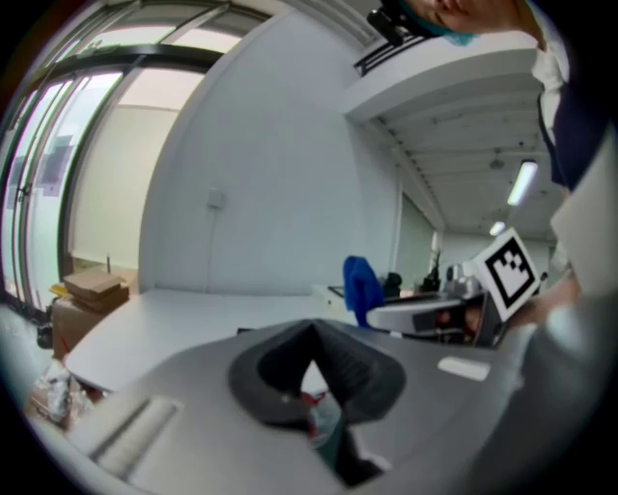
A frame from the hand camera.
Prompt: Determine whether the surface at [232, 291] or the surface at [276, 342] is closer to the camera.
Response: the surface at [276, 342]

Prompt: Depth estimate for the surface at [401, 127], please. I need it in centimeters.
Response: 122.6 cm

Prompt: Camera-to-surface at [428, 211] range? I need it in centimeters.
Response: 265.3 cm

Prompt: Estimate the distance from the camera to the surface at [314, 206]. I need it in centimeters.
Response: 98.1 cm

Prompt: distance from camera to the surface at [277, 134]? I need it in centimeters.
Response: 78.4 cm

Prompt: the surface at [192, 178] further than 100 cm from cam
(Y/N)
Response: N

